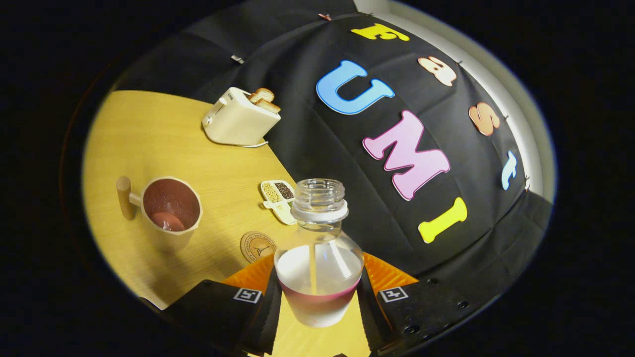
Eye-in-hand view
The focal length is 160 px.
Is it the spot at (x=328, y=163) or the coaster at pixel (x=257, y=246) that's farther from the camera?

spot at (x=328, y=163)

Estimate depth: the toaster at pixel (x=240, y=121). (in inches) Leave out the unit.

14.6

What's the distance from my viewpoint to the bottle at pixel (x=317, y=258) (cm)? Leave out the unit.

8.9

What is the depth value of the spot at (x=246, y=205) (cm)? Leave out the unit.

34.6

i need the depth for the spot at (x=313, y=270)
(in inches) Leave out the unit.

3.4

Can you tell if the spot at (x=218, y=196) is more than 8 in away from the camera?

yes

